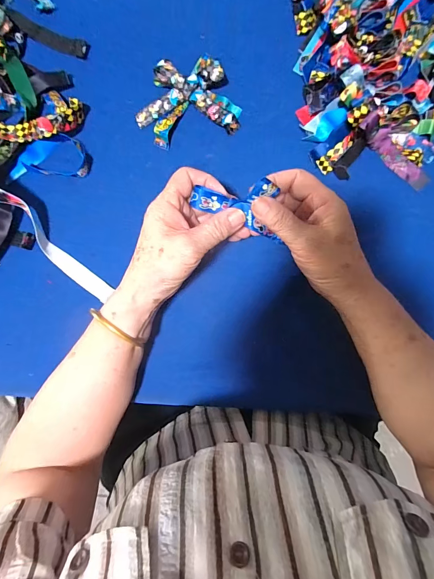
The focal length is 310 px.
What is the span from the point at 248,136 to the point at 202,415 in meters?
0.354

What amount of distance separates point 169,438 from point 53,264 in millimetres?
257

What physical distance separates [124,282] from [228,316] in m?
0.130

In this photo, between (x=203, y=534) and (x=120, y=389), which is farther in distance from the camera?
(x=120, y=389)

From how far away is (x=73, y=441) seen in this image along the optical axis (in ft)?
0.998

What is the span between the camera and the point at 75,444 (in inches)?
12.02

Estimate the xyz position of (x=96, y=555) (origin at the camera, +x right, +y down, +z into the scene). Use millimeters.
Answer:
(-74, 164, 193)

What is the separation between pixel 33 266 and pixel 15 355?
0.353 ft

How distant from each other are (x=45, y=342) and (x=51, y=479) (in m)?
0.149

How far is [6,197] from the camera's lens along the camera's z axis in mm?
351

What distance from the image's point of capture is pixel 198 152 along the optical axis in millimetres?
389

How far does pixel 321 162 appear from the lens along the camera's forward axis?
377 millimetres

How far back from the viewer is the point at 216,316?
0.373m

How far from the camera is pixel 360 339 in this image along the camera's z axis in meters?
0.318

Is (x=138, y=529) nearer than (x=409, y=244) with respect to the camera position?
Yes

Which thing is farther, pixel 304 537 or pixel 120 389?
pixel 120 389

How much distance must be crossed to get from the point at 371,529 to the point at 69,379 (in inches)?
10.50

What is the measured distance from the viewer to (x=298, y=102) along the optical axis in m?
0.384

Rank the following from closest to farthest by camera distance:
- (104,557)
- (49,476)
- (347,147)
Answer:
1. (104,557)
2. (49,476)
3. (347,147)

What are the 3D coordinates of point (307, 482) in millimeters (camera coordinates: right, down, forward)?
(62, 132, 216)

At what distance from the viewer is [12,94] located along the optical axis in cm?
39.3

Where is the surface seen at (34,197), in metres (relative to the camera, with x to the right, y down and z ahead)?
(-0.225, -0.114, 0.387)

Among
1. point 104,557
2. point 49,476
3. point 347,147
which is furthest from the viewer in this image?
point 347,147
